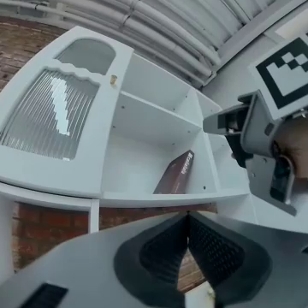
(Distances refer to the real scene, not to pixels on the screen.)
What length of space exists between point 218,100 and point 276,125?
144.2 cm

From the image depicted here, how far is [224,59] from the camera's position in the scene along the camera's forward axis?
110.4cm

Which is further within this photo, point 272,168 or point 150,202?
point 150,202

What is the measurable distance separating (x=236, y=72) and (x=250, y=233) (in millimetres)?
1595

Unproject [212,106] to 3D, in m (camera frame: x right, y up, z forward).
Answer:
(0.402, 0.338, 0.805)

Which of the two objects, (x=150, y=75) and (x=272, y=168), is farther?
(x=150, y=75)

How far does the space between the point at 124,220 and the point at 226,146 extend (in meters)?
0.681

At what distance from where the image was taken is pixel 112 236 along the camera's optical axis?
2.96 inches

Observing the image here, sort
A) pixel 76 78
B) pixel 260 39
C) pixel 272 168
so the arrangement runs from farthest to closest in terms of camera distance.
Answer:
pixel 260 39 → pixel 76 78 → pixel 272 168

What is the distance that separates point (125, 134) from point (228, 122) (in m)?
0.522

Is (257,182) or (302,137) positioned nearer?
(302,137)

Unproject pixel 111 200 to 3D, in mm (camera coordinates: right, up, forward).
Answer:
(-97, -104, 289)

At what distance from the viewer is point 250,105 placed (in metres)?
0.104

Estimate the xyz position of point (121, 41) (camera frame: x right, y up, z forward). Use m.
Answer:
(-0.355, 1.031, 0.985)

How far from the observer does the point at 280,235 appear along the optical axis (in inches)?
1.75

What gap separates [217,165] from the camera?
2.424 ft

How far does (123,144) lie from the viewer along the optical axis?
24.23 inches

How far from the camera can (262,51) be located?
2.543 ft

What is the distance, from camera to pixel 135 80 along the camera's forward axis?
2.147 ft

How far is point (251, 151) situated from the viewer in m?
0.106

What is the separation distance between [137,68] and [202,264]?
74.7 centimetres

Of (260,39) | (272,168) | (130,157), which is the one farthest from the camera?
(260,39)

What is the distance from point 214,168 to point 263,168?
405 millimetres
